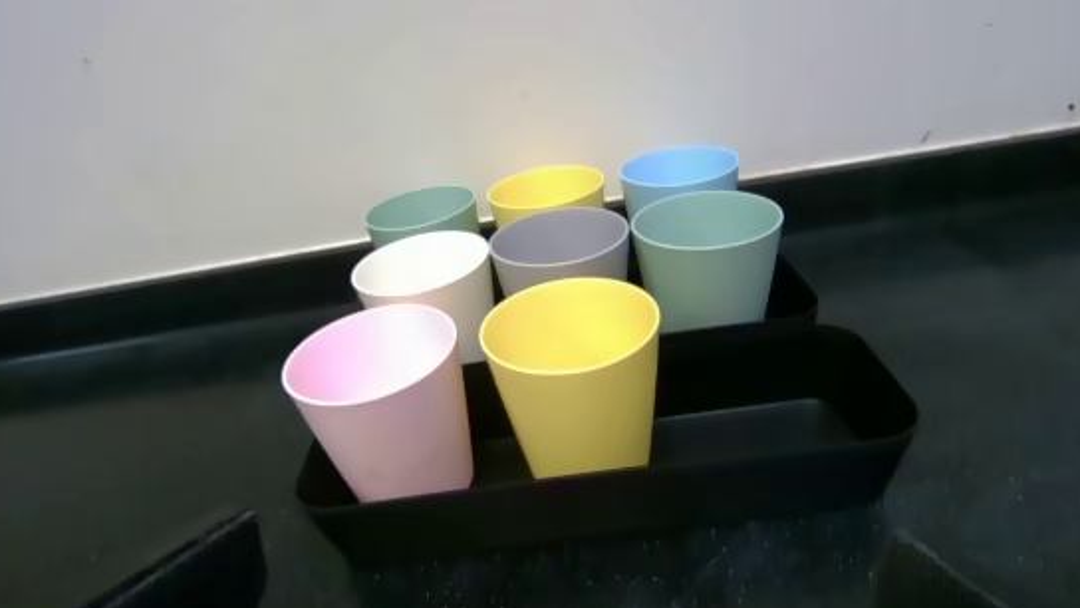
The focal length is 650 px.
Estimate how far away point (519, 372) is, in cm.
24.1
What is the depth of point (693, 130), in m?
0.451
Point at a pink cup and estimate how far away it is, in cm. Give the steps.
Location: (382, 430)
Edge pixels: (303, 414), (462, 391)
Size in pixels = √((462 - 303)² + (414 - 391)²) = 161 px
Real size ≈ 6.6 cm
Distance from the camera = focal length × real size / size in pixels = 650 × 6.6 / 161 = 26.6 cm
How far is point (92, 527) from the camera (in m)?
0.339
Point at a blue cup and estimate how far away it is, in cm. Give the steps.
Location: (677, 161)
Edge pixels: (625, 189), (738, 158)
Size in pixels = √((738 - 625)² + (189 - 158)²) = 117 px
Real size ≈ 7.5 cm
Distance from the camera = focal length × real size / size in pixels = 650 × 7.5 / 117 = 41.7 cm
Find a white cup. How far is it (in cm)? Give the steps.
Location: (400, 271)
Edge pixels: (360, 297), (493, 297)
Size in pixels = 493 - 360 = 133 px
Real size ≈ 6.8 cm
Distance from the camera = focal length × real size / size in pixels = 650 × 6.8 / 133 = 33.2 cm
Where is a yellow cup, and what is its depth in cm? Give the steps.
Location: (568, 334)
Edge pixels: (564, 281), (588, 472)
Size in pixels = √((588 - 564)² + (472 - 281)²) = 193 px
Real size ≈ 8.7 cm
Distance from the camera = focal length × real size / size in pixels = 650 × 8.7 / 193 = 29.3 cm
